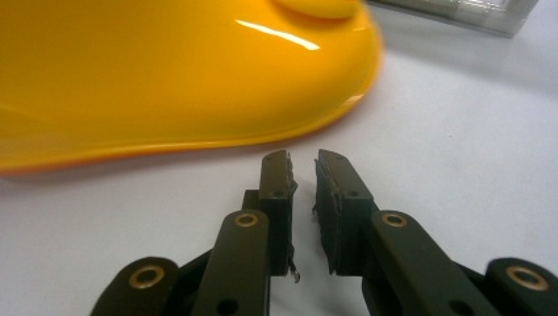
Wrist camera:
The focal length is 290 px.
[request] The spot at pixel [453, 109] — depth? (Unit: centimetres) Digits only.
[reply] 13.5
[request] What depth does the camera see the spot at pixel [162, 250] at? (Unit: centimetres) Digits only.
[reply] 11.0
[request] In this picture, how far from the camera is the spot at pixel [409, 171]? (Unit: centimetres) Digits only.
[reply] 12.0
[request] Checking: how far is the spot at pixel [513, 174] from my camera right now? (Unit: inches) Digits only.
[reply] 4.6
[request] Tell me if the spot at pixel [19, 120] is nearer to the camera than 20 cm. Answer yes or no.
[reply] yes
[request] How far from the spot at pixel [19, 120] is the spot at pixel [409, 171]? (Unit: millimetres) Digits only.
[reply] 176
